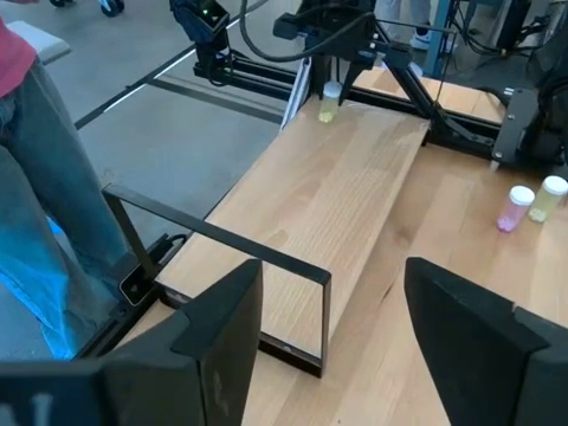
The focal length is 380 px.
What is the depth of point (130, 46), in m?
2.85
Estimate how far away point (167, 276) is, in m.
0.41
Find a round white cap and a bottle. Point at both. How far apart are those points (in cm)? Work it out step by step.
Round white cap: pixel (521, 194), depth: about 45.7 cm
Bottle: pixel (555, 188), depth: about 46.3 cm
Difference across the image: about 4.7 cm
Depth difference = 46.3 - 45.7 = 0.6 cm
Total distance = sqrt(difference across the image^2 + depth difference^2) = sqrt(4.7^2 + 0.6^2) = 4.7 cm
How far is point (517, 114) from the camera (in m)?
0.62
